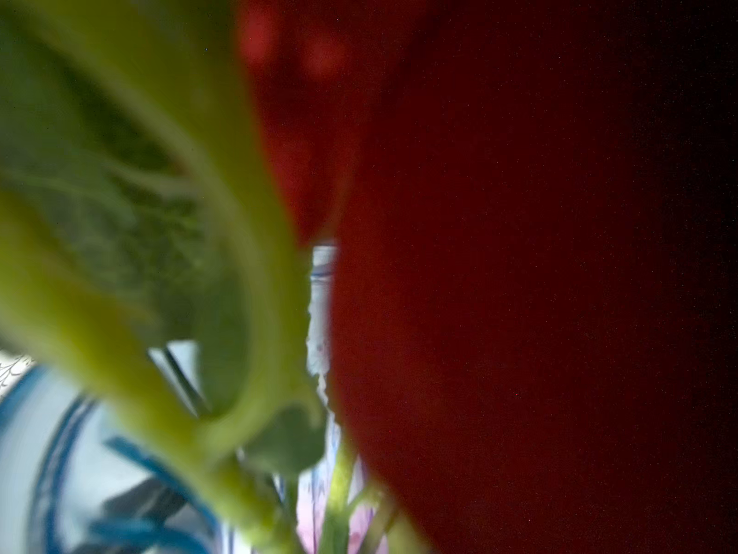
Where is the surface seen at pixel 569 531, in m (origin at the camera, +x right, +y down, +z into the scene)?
(0.038, 0.045, 0.062)

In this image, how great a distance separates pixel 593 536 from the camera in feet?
0.200

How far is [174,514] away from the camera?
71 millimetres

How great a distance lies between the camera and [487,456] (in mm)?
66

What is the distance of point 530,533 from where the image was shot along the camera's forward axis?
6.6 centimetres

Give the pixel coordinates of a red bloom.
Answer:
(498,287)

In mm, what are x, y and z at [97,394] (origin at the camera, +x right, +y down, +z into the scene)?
(-45, 18, 49)

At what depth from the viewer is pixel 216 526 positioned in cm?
20.9

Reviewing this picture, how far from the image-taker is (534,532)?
0.231ft

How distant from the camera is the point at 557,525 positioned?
0.065 m

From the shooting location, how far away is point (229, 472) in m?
0.068
